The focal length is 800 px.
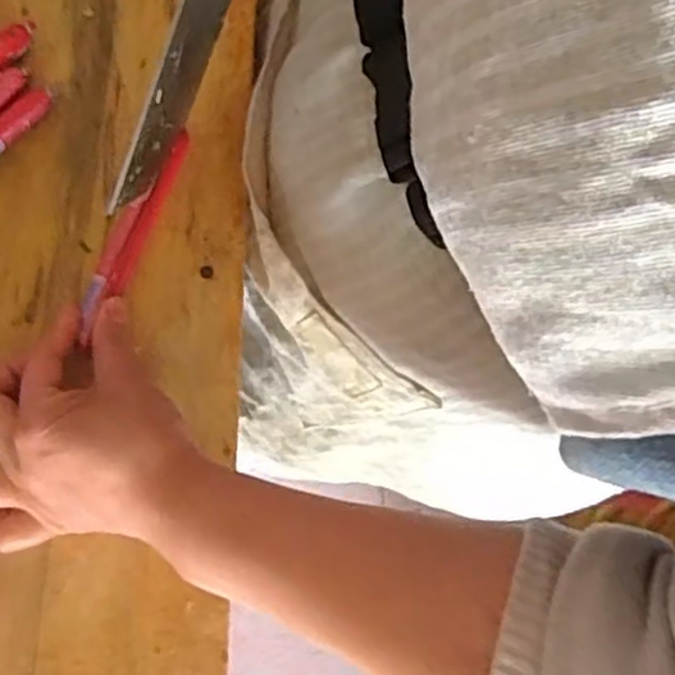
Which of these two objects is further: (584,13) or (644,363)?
(644,363)

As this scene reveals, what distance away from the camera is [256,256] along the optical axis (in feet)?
1.546

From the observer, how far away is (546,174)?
18.0 cm

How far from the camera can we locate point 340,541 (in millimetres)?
333

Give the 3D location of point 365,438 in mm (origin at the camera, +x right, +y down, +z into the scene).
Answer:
(13, 57, 489)

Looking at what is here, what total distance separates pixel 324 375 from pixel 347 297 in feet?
0.286

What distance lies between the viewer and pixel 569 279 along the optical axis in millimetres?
187

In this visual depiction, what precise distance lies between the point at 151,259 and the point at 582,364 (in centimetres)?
28.6

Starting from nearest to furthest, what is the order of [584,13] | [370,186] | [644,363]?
[584,13] < [644,363] < [370,186]

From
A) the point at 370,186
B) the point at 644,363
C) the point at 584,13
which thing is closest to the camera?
the point at 584,13

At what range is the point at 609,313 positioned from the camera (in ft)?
0.601

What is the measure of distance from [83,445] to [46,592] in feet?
0.334

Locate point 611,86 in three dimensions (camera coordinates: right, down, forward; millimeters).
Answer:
(52, -49, 162)

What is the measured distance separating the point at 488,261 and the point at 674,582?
133 mm

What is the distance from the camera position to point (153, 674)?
1.363 ft

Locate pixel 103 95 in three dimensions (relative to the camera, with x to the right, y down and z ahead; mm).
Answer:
(-138, -143, 444)

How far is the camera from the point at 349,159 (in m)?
0.342

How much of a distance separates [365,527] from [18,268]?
0.774 ft

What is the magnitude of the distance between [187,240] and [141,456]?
133 mm

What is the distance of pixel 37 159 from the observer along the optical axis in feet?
1.426

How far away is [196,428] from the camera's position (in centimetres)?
42.6
